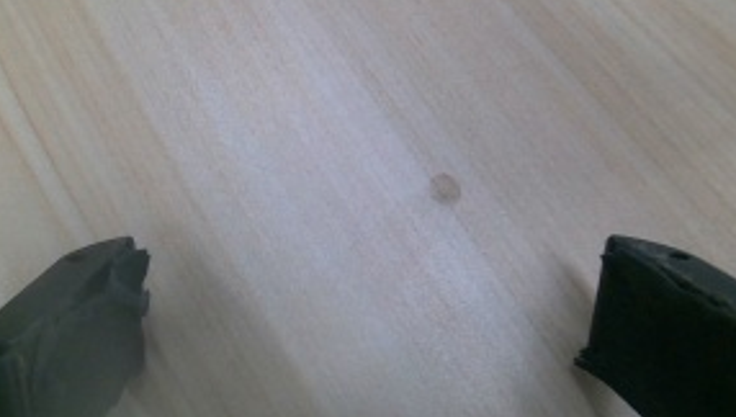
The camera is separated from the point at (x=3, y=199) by 4 in.
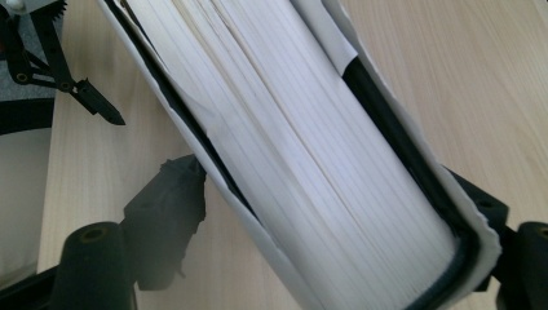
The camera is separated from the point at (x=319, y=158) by 3 in.
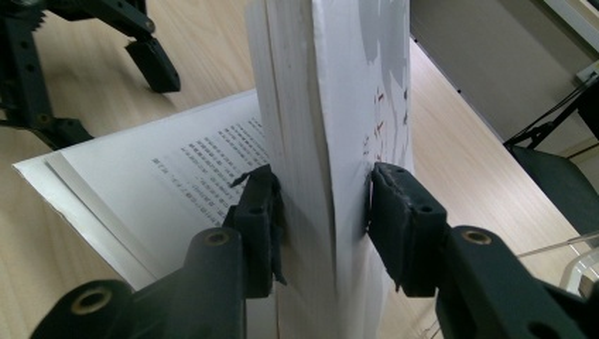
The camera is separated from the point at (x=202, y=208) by 8 in.
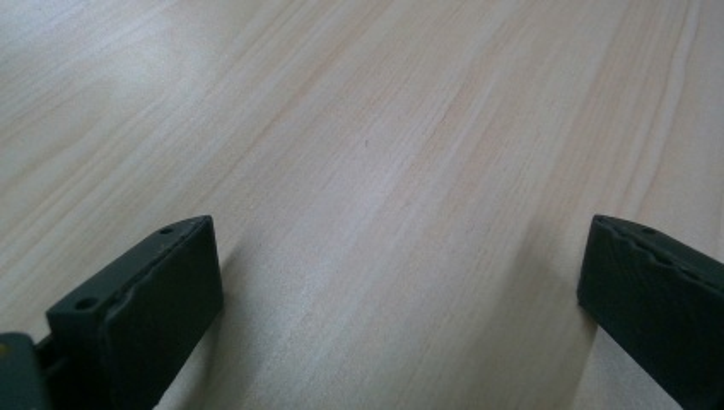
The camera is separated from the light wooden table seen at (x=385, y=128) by 5 in.
